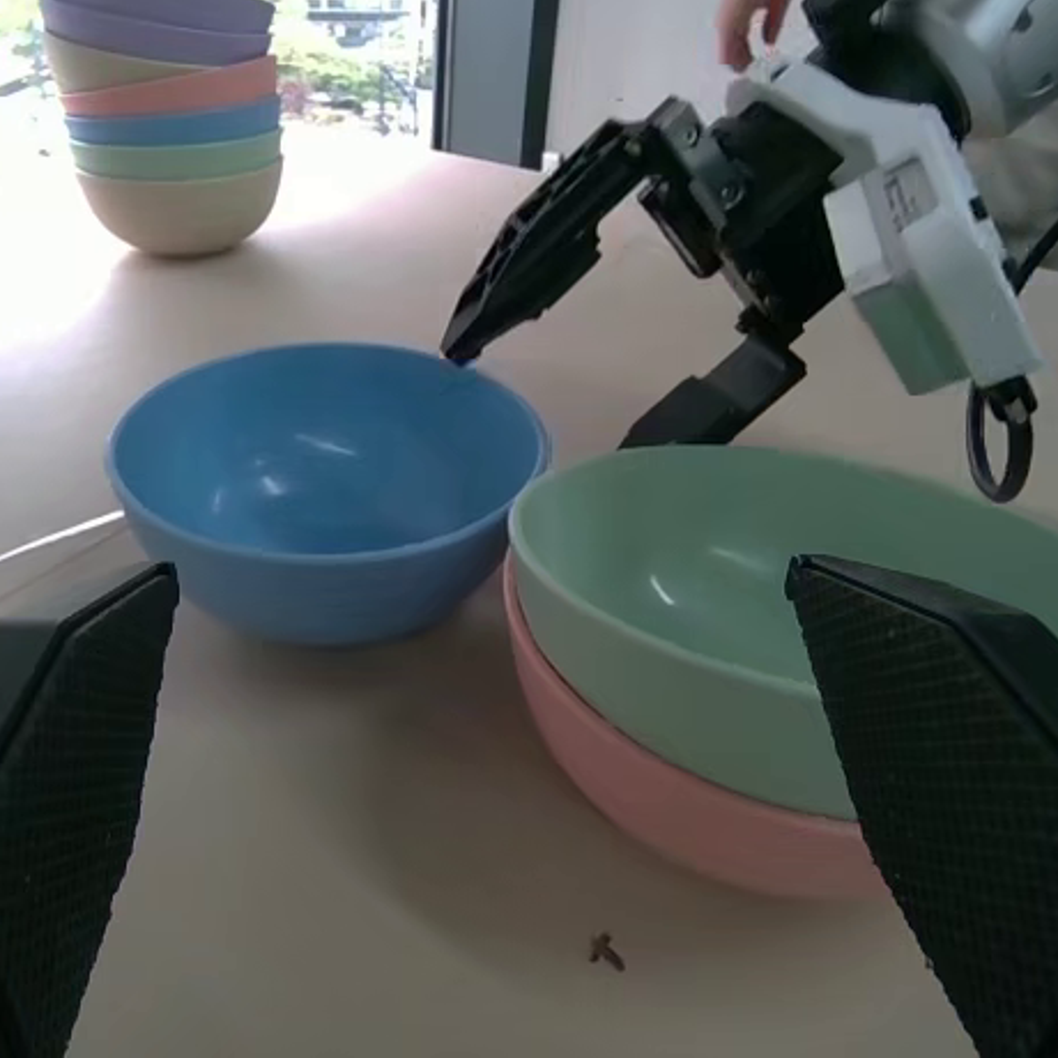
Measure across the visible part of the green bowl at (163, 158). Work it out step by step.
Actual size ~ 12.0 cm
Edges: (77, 163), (279, 152)
Apparent size = sqrt((279 - 77)**2 + (163 - 152)**2) = 202 px
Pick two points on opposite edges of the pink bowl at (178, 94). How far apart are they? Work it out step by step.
Actual size ~ 11.9 cm
Edges: (73, 114), (276, 76)
Apparent size = sqrt((276 - 73)**2 + (114 - 76)**2) = 207 px
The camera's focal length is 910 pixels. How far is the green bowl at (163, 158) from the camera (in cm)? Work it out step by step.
Distance = focal length * actual size / apparent size = 910 * 12.0 / 202 = 54.1 cm
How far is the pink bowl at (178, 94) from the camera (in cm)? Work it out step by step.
Distance = focal length * actual size / apparent size = 910 * 11.9 / 207 = 52.3 cm
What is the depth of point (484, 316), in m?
0.29
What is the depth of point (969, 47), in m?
0.23
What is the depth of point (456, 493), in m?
0.32
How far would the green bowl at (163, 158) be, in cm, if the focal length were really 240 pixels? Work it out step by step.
Distance = focal length * actual size / apparent size = 240 * 12.0 / 202 = 14.3 cm
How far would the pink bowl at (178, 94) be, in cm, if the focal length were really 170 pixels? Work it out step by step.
Distance = focal length * actual size / apparent size = 170 * 11.9 / 207 = 9.8 cm
